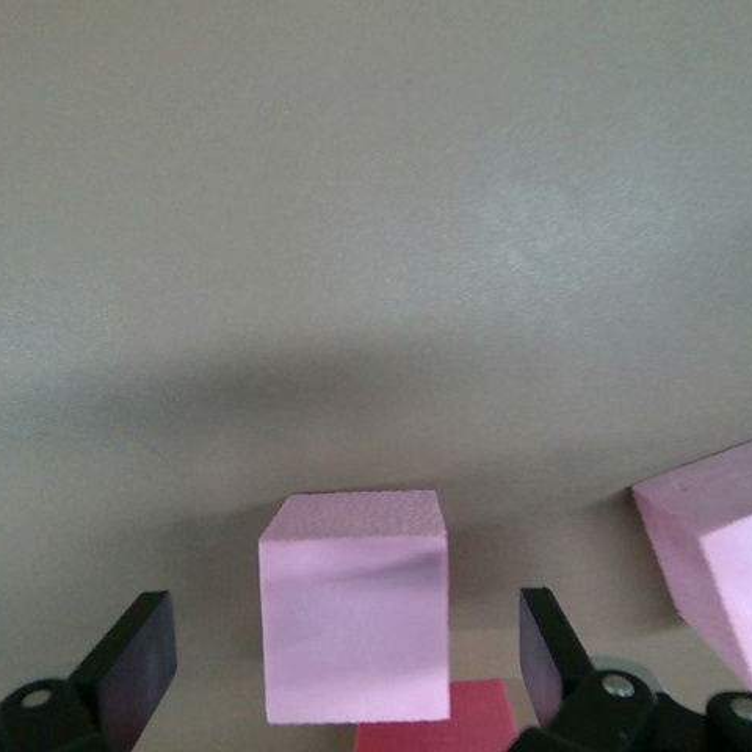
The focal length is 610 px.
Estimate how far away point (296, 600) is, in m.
0.19
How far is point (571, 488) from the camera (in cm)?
24.5
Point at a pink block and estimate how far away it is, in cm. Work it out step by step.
Location: (353, 605)
Edges: (262, 609), (449, 605)
Span in pixels = √((449 − 262)² + (609 − 605)²) = 187 px
Actual span ≈ 5.9 cm
Distance = focal length × actual span ÷ span in pixels = 610 × 5.9 ÷ 187 = 19.2 cm
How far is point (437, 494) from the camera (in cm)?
24.7
